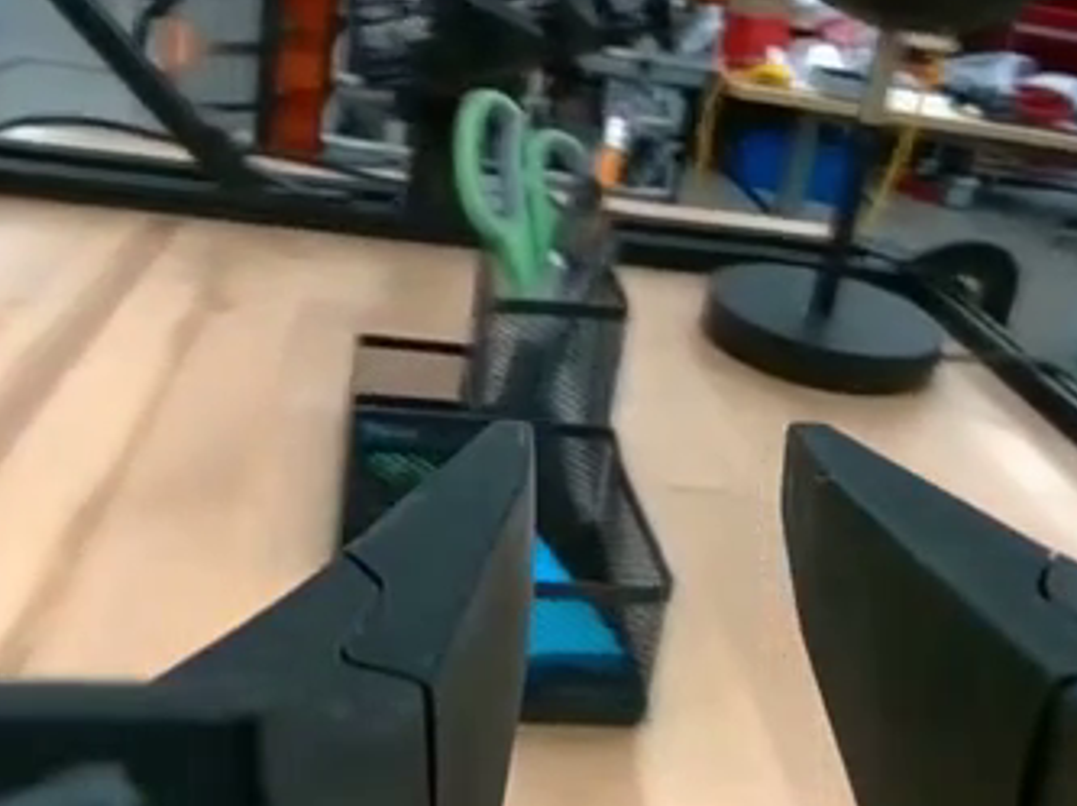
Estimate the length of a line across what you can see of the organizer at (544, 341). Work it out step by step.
True size ≈ 5.8 cm
Edges: (474, 334), (618, 356)
Size in the image = √((618 - 474)² + (356 - 334)²) = 146 px
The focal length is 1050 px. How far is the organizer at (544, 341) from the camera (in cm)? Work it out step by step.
Depth = focal length × true size / size in the image = 1050 × 5.8 / 146 = 41.7 cm
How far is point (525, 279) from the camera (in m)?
0.437
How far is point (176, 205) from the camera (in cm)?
71.9
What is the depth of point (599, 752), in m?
0.320
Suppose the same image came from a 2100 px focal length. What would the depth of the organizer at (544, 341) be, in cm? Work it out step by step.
Depth = focal length × true size / size in the image = 2100 × 5.8 / 146 = 83.4 cm
